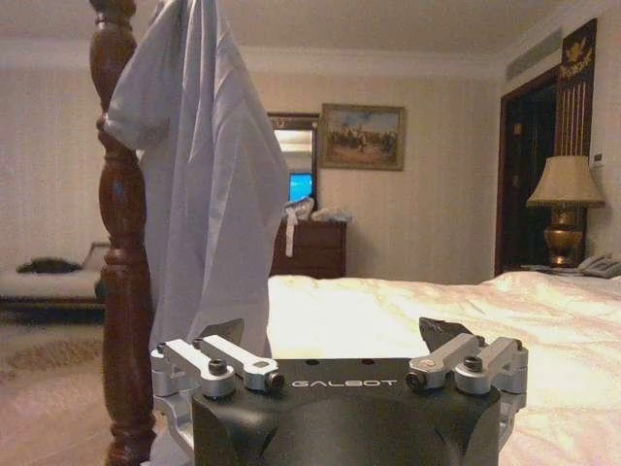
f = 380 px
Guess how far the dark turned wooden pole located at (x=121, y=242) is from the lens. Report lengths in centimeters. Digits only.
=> 68.6
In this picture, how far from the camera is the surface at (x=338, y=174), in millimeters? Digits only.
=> 3793
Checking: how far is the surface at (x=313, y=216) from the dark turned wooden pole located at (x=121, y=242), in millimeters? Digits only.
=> 2739
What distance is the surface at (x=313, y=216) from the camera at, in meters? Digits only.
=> 3.394
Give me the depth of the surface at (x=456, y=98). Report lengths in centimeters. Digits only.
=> 381.5
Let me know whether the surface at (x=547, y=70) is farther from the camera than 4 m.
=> no
